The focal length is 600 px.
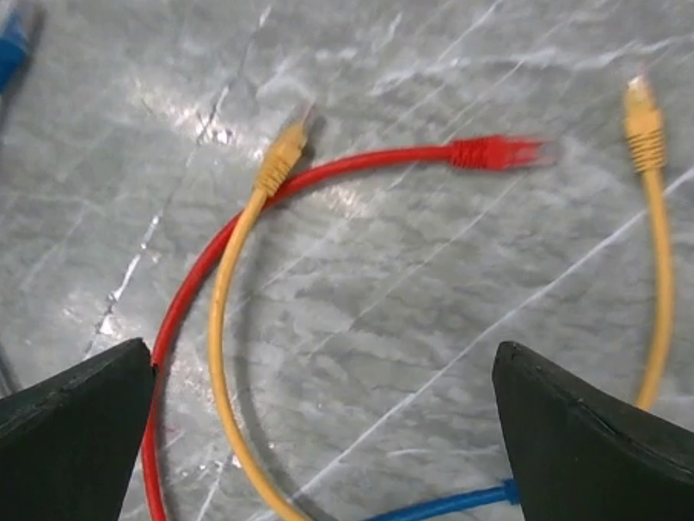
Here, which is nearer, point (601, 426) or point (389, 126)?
point (601, 426)

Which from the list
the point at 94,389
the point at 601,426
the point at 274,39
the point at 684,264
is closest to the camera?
the point at 601,426

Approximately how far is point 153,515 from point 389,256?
150mm

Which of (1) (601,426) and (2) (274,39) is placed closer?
(1) (601,426)

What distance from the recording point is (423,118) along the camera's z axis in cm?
25.9

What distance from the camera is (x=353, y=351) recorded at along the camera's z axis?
256mm

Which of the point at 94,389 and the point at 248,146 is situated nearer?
the point at 94,389

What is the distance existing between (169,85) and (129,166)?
0.041 m

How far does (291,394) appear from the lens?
258mm

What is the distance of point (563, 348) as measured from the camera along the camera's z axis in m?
0.248

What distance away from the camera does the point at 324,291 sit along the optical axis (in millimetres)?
259

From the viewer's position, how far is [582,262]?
24.9 centimetres

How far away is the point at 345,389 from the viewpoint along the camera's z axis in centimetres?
25.5

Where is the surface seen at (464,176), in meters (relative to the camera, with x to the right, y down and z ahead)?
(0.050, -0.035, 0.256)

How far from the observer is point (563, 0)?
256 millimetres

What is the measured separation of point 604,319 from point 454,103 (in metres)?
0.110

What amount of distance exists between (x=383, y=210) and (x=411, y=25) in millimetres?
81

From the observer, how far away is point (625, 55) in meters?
0.252

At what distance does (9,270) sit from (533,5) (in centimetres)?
26.0

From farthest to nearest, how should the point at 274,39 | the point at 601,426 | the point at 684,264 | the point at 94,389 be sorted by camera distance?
the point at 274,39 > the point at 684,264 > the point at 94,389 > the point at 601,426

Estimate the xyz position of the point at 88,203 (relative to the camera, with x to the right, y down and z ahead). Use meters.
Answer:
(-0.117, -0.026, 0.273)

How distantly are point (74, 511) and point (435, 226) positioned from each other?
18.3 centimetres

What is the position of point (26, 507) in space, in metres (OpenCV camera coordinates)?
(-0.050, 0.038, 0.091)
